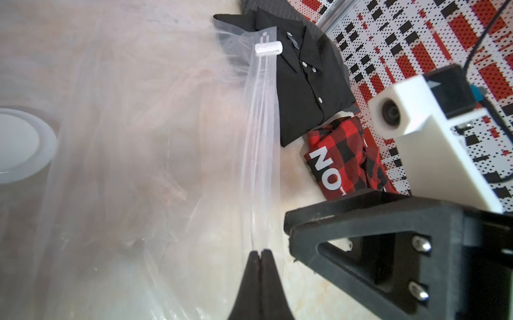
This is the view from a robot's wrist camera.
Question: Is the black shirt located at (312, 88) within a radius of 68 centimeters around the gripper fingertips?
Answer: yep

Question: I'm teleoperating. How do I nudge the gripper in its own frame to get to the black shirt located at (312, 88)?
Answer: 10.6 centimeters to the right, 4.3 centimeters up and 30.9 centimeters forward

